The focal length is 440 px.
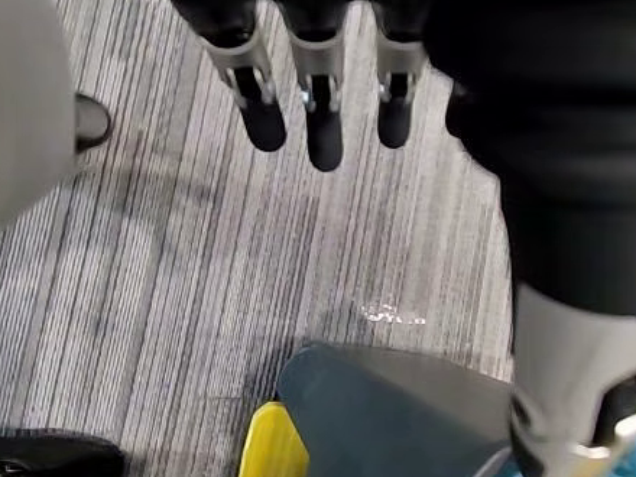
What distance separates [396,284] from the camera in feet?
2.048

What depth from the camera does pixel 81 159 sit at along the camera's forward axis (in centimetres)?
51.2

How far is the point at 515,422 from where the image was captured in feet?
0.313

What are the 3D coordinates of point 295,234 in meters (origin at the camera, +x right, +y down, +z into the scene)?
(-0.028, -0.005, 0.578)

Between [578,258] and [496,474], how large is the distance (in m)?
0.175

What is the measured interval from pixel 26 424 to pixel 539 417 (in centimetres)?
56.6

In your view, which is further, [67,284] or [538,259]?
[67,284]

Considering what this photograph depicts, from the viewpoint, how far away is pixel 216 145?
550mm

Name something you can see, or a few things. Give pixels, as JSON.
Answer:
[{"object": "bin", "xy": [372, 430]}]

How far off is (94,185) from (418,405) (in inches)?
16.55

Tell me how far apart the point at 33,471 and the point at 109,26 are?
46.9cm

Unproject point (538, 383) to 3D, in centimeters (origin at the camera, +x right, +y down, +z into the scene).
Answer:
(4.3, 2.9, 8.2)

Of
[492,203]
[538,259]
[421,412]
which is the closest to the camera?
[538,259]

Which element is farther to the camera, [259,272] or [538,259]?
[259,272]

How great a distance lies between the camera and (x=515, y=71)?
6.0 centimetres

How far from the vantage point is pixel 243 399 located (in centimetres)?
56.5

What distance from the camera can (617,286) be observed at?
86 mm

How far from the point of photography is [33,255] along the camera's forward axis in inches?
19.71
